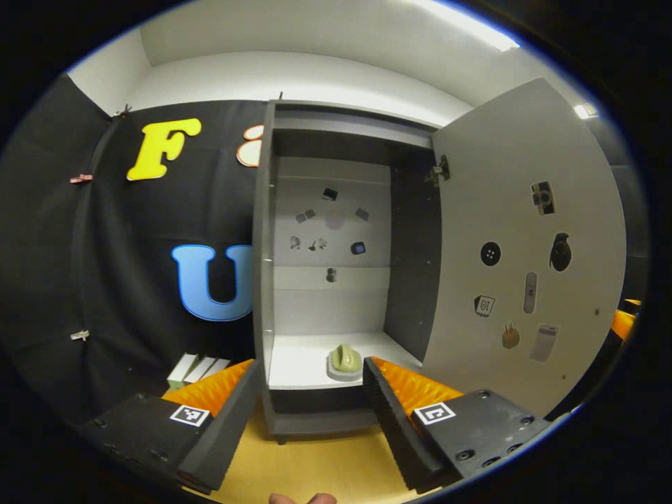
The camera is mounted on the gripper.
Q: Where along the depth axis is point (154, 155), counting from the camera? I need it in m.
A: About 0.538 metres
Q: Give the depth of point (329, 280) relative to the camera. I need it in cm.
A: About 65.4 centimetres
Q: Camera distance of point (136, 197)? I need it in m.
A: About 0.523 metres
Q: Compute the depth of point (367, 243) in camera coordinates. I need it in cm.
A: About 69.1 centimetres
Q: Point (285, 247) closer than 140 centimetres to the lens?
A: Yep
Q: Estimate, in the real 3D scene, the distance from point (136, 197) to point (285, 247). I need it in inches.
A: About 23.3 inches
